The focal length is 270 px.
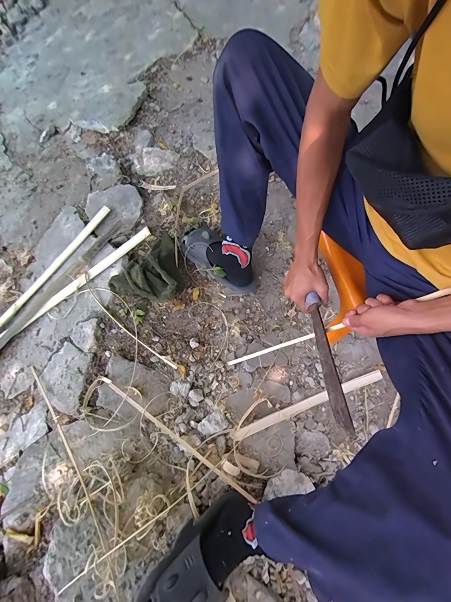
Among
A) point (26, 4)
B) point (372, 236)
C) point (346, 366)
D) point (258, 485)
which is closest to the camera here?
point (372, 236)

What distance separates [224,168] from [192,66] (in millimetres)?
984

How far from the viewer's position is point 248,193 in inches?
24.80

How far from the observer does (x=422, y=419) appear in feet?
1.139

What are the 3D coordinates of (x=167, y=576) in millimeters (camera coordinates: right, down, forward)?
(-102, 480, 469)

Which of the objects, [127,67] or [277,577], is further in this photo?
[127,67]

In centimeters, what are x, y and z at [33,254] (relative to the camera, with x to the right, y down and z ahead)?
(-72.6, -17.6, 101.3)

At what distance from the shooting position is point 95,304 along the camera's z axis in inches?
32.26

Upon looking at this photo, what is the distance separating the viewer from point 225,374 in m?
0.748

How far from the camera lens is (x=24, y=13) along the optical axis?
157.3cm

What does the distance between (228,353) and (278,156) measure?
0.505 metres

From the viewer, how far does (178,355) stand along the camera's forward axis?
0.770m

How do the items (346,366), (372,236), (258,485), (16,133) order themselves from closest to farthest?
(372,236) → (258,485) → (346,366) → (16,133)

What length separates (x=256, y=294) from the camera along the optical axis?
84.2 centimetres

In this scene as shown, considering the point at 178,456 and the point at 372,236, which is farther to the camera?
the point at 178,456

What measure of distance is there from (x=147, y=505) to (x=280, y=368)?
440 millimetres

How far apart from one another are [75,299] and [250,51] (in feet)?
2.525

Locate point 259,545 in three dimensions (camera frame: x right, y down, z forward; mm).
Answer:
(61, 438, 481)

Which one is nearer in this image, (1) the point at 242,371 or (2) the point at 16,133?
(1) the point at 242,371

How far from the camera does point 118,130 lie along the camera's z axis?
43.93 inches

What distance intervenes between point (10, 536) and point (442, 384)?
0.907 meters

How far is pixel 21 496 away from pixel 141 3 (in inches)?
86.93

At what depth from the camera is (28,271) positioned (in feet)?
3.231
